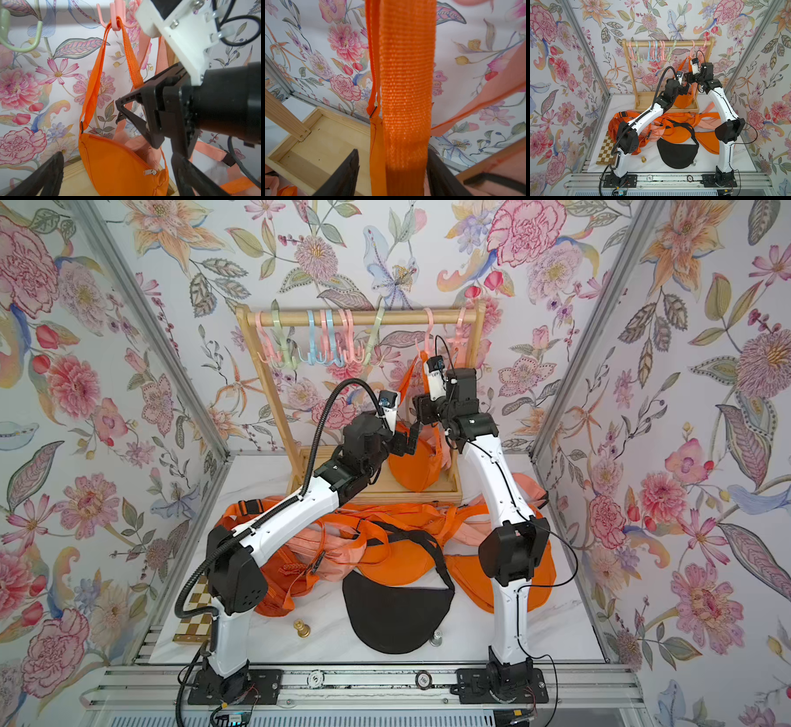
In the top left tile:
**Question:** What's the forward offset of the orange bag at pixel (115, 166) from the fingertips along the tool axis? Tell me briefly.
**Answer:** The gripper's remaining advance to be level with the orange bag at pixel (115, 166) is 140mm.

